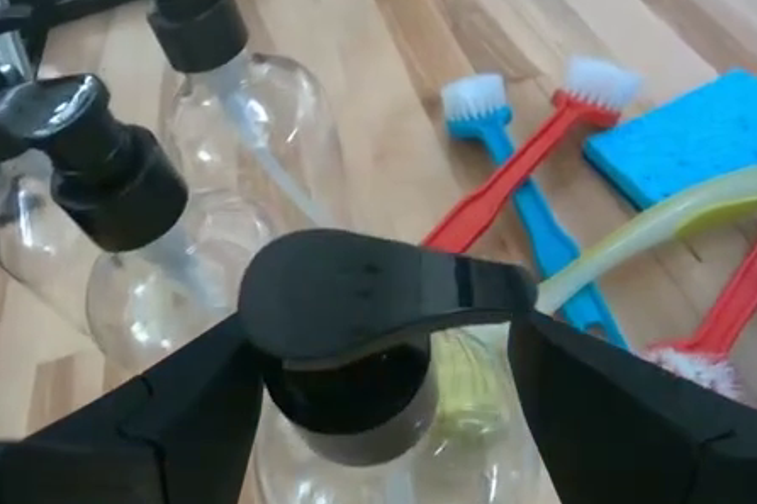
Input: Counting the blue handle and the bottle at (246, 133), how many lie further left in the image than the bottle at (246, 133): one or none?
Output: none
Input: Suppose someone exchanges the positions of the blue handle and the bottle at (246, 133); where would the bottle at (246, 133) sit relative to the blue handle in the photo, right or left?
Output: right
